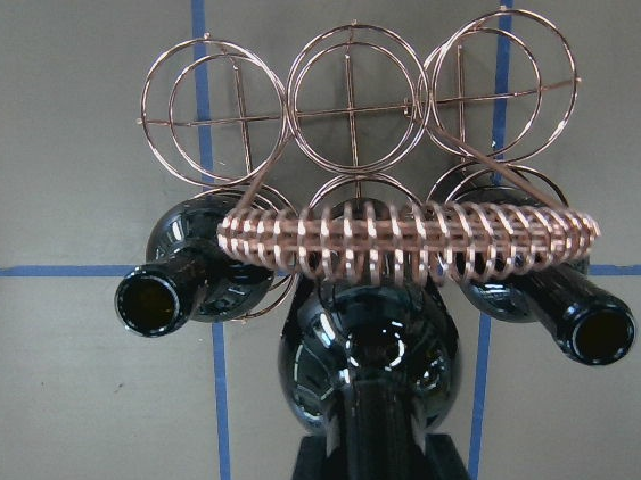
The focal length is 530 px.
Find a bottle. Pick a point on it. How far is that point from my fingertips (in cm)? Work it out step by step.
Where the fingertips would meet: at (374, 467), depth ≈ 16.0 cm
Bottle: at (187, 281), depth ≈ 21.0 cm
Forward = object depth - fingertip depth = 21.0 - 16.0 = 5.0 cm
Right of the fingertips ≈ -7.1 cm
Down from the fingertips ≈ -5.5 cm
Distance = √(forward² + right² + down²) = √(5.0² + (-7.1)² + (-5.5)²) = 10.3 cm
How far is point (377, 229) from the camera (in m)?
0.122
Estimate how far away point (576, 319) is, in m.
0.202
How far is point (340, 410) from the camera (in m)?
0.157
